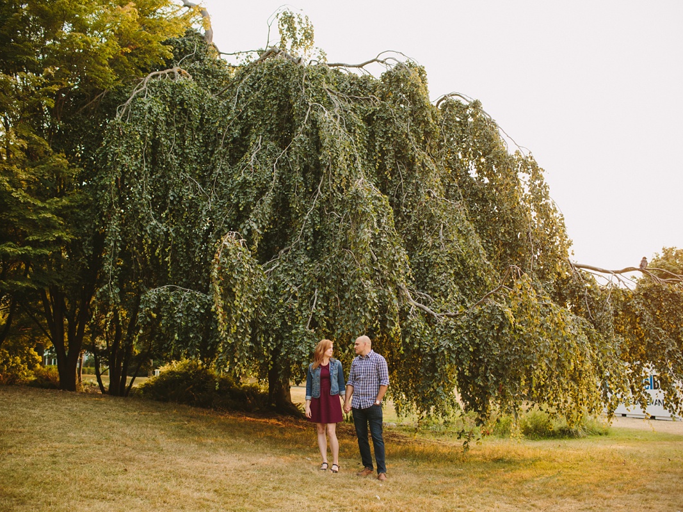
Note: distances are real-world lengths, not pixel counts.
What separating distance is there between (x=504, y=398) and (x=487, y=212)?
150 inches

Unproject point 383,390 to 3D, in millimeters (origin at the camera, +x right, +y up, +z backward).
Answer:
(420, -1328, -4756)

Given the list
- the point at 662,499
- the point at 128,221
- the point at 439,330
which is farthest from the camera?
the point at 128,221

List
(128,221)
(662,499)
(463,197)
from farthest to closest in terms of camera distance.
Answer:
1. (463,197)
2. (128,221)
3. (662,499)

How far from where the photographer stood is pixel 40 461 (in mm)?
4463

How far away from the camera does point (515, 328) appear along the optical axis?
5459 mm

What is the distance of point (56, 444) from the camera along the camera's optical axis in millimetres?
5062

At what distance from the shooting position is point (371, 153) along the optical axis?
7955 millimetres

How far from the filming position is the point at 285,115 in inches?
313

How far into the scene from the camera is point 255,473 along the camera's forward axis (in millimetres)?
4778

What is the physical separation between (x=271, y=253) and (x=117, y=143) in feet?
9.04

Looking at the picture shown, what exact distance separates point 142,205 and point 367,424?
4.44m

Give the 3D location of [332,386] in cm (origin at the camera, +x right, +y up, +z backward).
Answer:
(-9, -136, -498)

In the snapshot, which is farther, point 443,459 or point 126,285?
point 126,285

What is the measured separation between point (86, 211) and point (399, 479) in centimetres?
607

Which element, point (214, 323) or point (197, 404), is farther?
point (197, 404)

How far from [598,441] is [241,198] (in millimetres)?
7880

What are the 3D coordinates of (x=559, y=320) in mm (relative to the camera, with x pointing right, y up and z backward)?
(2334, -690, -5137)

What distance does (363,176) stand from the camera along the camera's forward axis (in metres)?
6.72

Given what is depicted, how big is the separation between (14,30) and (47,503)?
7.23 meters

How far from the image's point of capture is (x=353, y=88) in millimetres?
8968

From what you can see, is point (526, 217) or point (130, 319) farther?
point (130, 319)

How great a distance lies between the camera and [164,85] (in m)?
7.76
